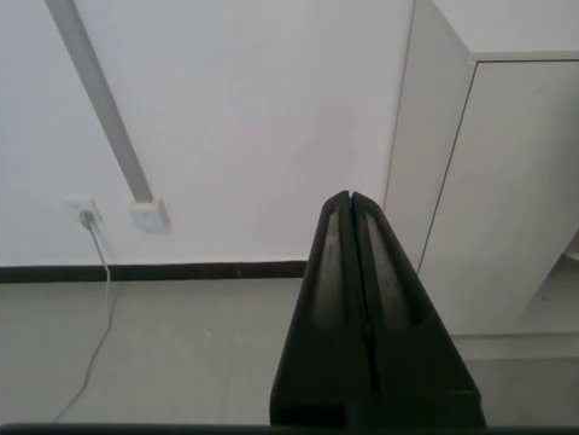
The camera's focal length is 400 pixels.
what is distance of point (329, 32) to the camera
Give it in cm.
74.8 cm
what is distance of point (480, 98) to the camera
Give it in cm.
48.7 cm
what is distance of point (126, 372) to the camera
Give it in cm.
110.8 cm
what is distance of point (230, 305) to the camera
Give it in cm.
121.8 cm
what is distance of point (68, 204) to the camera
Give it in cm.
107.1 cm
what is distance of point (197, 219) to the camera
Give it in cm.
110.4 cm
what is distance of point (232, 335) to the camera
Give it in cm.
115.7 cm
